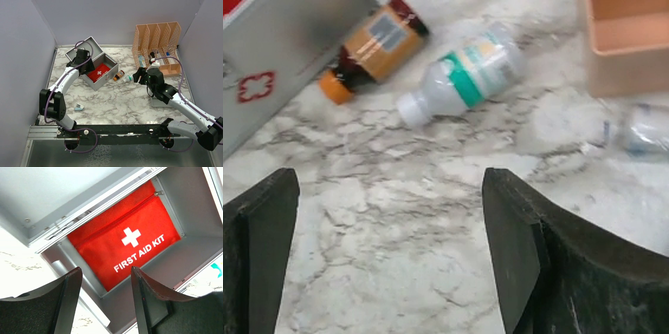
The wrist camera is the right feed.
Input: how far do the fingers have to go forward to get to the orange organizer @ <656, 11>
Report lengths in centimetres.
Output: Looks like 19.2 centimetres.
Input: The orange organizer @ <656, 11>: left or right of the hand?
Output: Right!
